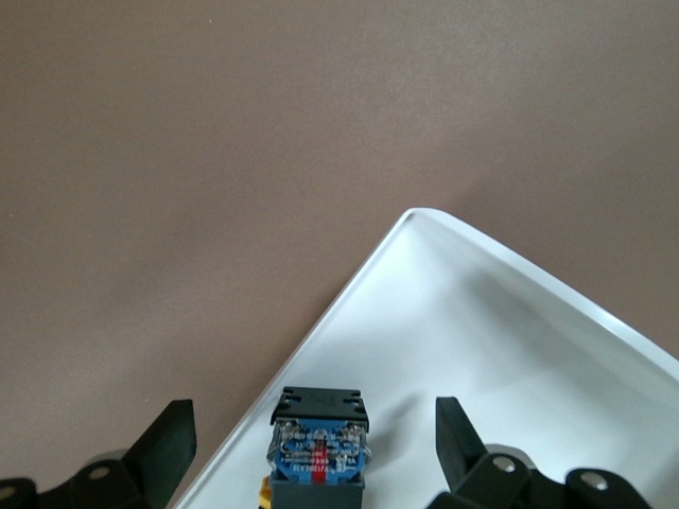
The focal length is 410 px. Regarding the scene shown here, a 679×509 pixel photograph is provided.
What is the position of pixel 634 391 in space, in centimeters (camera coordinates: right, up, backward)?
(16.1, -7.5, -22.3)

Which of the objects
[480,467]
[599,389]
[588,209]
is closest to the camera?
[480,467]

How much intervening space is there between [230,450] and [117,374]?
0.277ft

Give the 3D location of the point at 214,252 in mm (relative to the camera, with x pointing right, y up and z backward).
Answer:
(-77, 2, -247)

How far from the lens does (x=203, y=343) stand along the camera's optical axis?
25.1 cm

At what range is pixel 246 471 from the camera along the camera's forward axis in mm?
245

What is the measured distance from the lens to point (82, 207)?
0.244 m

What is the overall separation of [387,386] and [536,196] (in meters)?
0.147

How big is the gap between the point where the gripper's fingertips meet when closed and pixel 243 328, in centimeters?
10.1

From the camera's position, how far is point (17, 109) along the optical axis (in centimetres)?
23.9

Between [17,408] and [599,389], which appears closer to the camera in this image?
[599,389]

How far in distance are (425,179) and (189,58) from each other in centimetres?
15.6

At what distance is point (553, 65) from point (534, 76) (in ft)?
0.044

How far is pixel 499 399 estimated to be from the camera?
24.5 cm

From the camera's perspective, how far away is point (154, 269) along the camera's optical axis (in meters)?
0.247

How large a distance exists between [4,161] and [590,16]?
35.9 centimetres

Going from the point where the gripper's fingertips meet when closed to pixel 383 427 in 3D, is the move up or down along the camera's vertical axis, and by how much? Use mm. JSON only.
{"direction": "down", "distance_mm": 44}

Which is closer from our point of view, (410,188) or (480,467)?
(480,467)

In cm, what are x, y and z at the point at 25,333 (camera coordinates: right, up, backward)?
(-19.4, -4.7, -24.9)

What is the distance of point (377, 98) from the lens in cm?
24.2

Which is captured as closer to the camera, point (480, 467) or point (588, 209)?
point (480, 467)

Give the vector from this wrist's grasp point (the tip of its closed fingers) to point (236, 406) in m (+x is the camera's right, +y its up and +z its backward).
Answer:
(-0.055, -0.034, -0.092)

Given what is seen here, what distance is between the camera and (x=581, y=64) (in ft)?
0.802

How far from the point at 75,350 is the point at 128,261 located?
0.214 ft

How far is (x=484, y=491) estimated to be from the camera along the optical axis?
3.68 inches

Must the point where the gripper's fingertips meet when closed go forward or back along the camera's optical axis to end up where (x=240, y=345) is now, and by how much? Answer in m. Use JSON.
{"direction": "forward", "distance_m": 0.088}

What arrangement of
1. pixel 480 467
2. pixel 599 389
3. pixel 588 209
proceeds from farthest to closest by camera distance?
pixel 588 209 > pixel 599 389 > pixel 480 467
